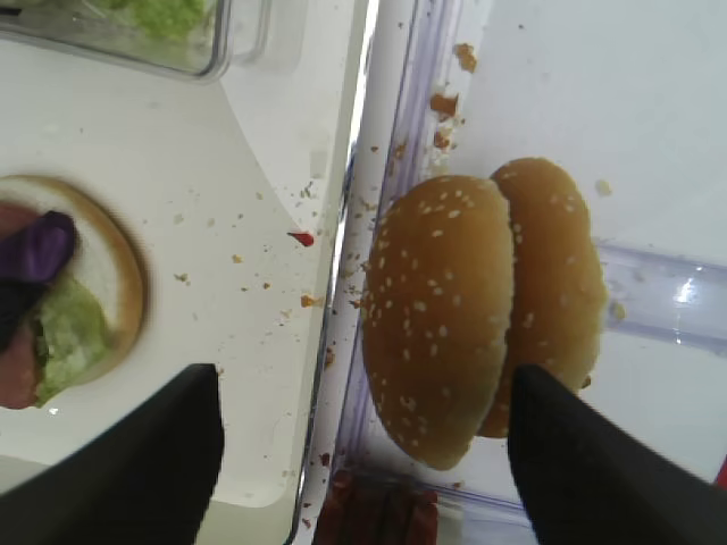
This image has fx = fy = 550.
(1) How far left or right should I steer the arm to line up with the pale bottom bun located at (557, 320)? Tell me briefly.
Solution: 4.8 centimetres right, roughly.
(2) What's the distance to the pale bottom bun located at (557, 320) from the camera position? Tell me briefly.
Solution: Depth: 13.8 centimetres.
(3) Up or down, and how much, to bring the fingers in line with the pale bottom bun located at (557, 320) in the wrist camera picture? Tell me briefly.
Solution: Target offset 0.9 centimetres up.
